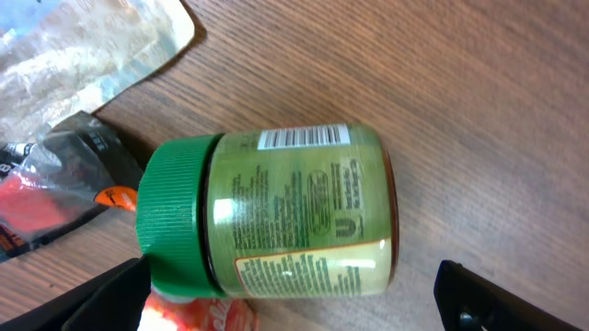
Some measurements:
Give the fingertip-relative position of the jar @ (267, 203), gripper frame.
0.7 cm to the left / 2.4 cm up / 0.3 cm forward
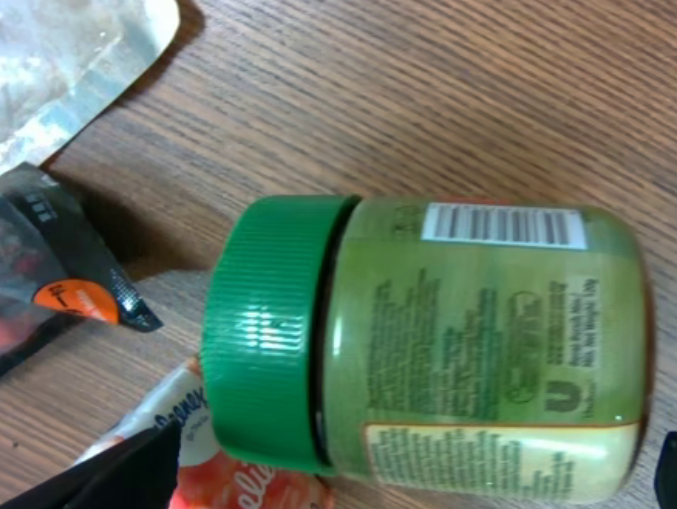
Give the fingertip-relative position of the jar @ (425, 348), gripper frame.
0.2 cm to the right / 2.6 cm up / 0.3 cm back
